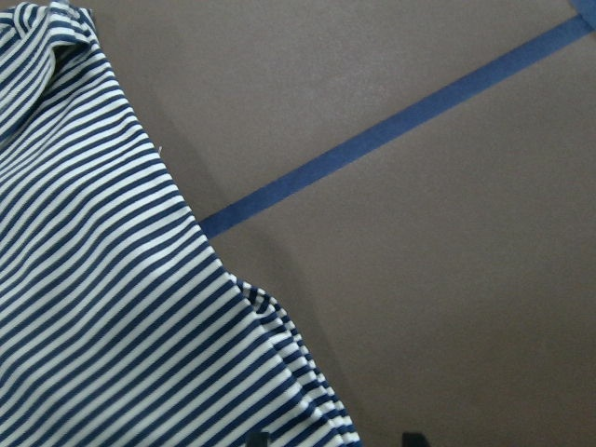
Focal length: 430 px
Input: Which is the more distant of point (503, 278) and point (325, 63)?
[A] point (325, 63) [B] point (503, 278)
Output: [A]
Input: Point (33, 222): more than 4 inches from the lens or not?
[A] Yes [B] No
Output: [A]
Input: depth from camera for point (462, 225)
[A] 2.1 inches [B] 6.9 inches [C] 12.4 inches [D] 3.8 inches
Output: [B]
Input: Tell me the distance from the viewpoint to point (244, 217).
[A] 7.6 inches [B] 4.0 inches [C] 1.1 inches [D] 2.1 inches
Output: [A]
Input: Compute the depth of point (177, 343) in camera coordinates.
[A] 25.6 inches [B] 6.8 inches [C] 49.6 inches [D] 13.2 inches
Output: [B]
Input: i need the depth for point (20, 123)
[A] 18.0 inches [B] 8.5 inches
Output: [B]
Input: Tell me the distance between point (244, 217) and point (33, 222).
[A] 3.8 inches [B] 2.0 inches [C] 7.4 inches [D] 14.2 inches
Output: [A]
